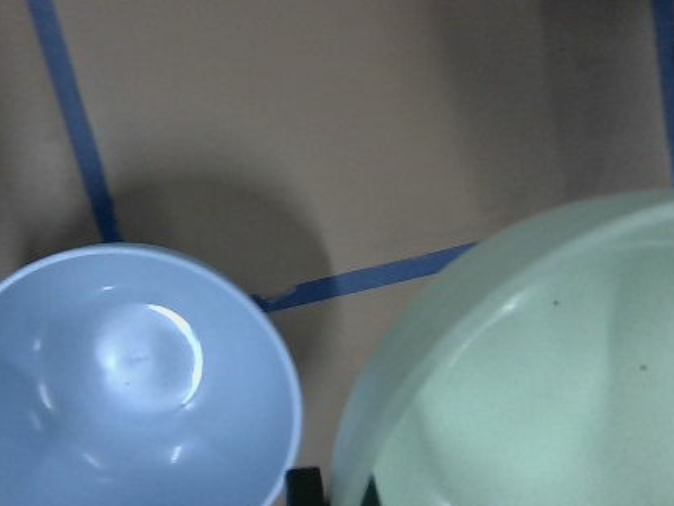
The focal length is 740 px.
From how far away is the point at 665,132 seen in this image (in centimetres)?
32.6

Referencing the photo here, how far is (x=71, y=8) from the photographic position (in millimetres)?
284

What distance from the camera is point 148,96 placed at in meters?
0.297

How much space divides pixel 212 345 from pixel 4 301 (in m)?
0.089

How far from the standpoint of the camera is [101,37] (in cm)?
28.8

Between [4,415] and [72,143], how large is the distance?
11.4 centimetres

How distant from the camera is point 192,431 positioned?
1.071 ft

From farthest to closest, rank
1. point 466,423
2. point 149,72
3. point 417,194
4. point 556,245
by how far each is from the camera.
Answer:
1. point 417,194
2. point 149,72
3. point 466,423
4. point 556,245

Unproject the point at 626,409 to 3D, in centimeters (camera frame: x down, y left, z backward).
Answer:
(4.0, -7.4, -19.8)

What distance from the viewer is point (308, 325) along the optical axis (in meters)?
0.334

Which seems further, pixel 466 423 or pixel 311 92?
pixel 311 92

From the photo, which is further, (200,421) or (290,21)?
(200,421)

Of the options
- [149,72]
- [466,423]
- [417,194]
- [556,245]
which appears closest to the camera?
[556,245]

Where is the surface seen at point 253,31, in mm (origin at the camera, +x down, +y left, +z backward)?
(-88, 33, -295)

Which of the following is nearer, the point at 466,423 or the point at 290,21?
the point at 466,423

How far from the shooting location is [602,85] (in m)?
0.317

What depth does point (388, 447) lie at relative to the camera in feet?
0.609

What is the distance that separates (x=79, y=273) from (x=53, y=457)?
0.283 ft

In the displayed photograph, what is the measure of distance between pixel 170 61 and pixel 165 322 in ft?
0.358

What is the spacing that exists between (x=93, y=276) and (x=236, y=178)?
2.79 inches

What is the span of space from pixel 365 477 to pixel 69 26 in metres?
0.227

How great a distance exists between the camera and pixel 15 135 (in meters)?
0.295

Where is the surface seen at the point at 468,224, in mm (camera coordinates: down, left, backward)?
(-12, -56, -328)
